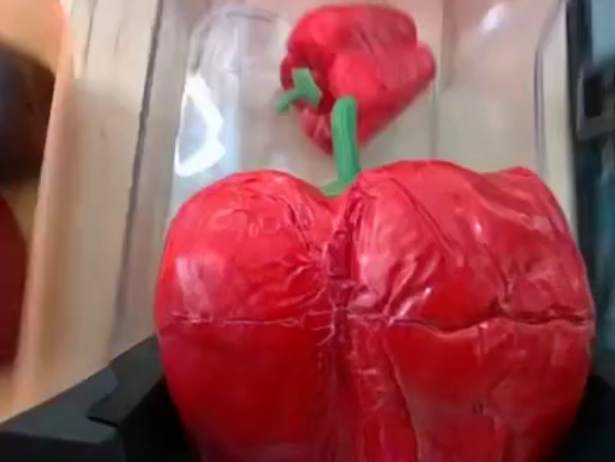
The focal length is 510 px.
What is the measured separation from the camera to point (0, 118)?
0.653ft

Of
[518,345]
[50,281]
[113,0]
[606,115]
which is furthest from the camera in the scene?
[606,115]

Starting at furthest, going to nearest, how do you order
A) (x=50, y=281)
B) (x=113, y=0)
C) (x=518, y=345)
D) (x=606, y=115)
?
(x=606, y=115) > (x=113, y=0) > (x=50, y=281) > (x=518, y=345)

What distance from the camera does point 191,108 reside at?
0.908 feet

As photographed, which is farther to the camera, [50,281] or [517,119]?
[517,119]

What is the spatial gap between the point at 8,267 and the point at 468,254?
19.3 centimetres

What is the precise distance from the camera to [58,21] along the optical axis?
0.214 m

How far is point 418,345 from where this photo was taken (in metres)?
0.065

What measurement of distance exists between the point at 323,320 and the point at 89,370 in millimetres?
214

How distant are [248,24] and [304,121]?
73 millimetres

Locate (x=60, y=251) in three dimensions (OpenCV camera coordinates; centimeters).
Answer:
(-11.6, 1.0, 23.9)

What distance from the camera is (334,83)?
0.232m

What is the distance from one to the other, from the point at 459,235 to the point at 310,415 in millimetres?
32

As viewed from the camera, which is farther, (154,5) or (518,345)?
(154,5)

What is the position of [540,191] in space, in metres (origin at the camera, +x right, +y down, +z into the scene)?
(0.035, -0.006, 0.076)

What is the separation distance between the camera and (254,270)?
0.225ft

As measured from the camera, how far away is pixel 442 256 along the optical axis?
0.067 meters

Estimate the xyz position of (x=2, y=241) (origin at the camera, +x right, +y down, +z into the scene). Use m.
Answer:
(-0.122, 0.004, 0.204)

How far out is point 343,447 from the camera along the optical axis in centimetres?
6.8

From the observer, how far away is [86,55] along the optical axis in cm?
26.7

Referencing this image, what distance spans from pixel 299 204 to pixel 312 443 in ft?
0.110

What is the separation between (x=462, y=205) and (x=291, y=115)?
0.754ft

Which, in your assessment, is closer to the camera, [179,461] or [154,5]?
[179,461]
